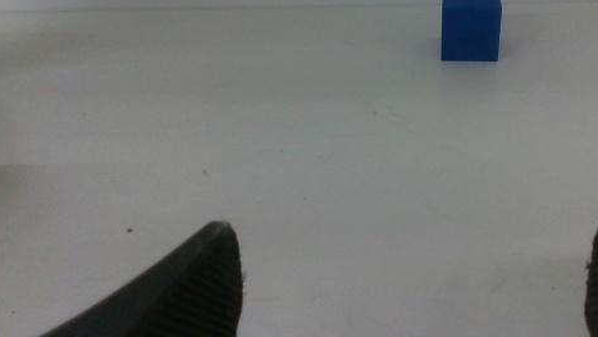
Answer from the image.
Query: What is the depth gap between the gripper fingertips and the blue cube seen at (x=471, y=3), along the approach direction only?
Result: 40.0 cm more.
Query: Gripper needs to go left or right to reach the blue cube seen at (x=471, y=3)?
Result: Going by the photo, right.
